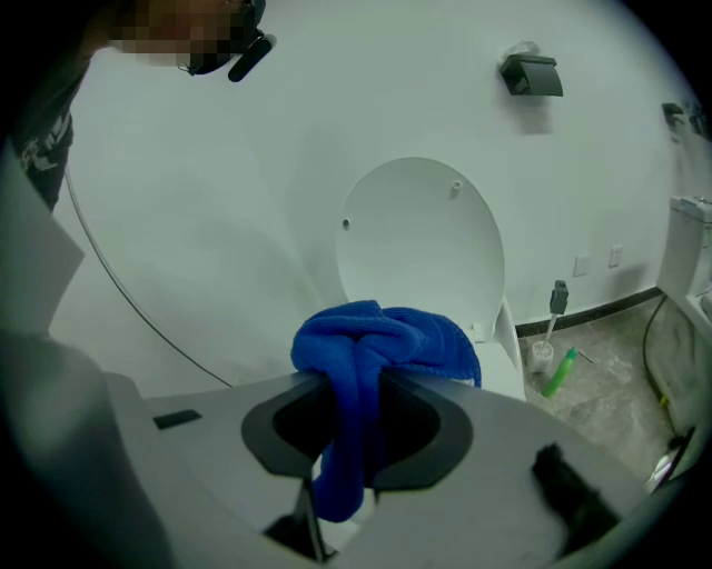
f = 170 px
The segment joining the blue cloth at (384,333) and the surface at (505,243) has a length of 62.7 centimetres.
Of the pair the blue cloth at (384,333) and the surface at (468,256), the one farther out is the surface at (468,256).
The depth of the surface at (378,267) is 39.2 centimetres.
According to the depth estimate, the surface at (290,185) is 64.1 centimetres from the camera.
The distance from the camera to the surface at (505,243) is 45.6 centimetres.
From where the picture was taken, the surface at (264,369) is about 55.4 centimetres away.
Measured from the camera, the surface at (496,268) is 25.7 centimetres away.
